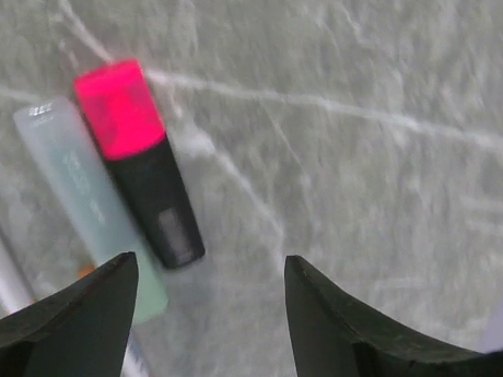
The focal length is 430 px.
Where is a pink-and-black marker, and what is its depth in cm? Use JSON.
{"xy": [117, 103], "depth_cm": 16.3}
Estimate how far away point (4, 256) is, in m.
0.197
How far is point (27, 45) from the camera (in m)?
0.157
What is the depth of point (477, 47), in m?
0.226
